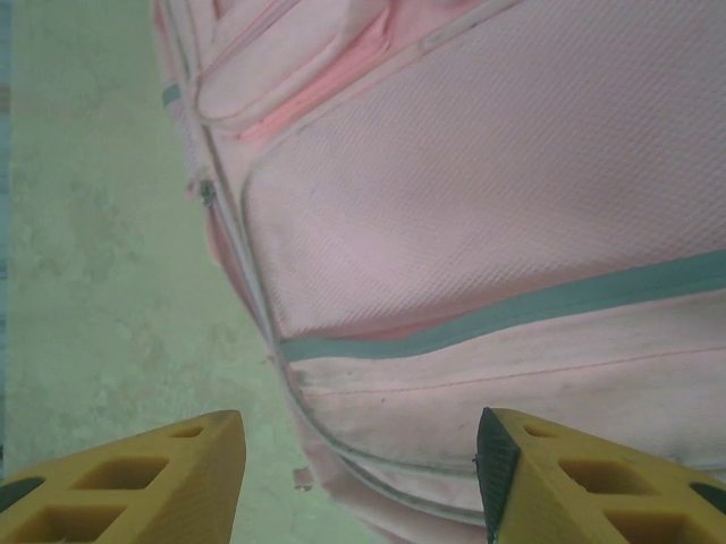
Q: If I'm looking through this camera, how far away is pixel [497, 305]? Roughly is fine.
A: About 6 inches.
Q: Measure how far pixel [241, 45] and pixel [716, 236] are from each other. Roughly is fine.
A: My estimate is 8 inches.
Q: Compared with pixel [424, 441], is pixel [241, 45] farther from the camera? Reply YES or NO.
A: YES
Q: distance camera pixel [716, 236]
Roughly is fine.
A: I'd say 5 inches.
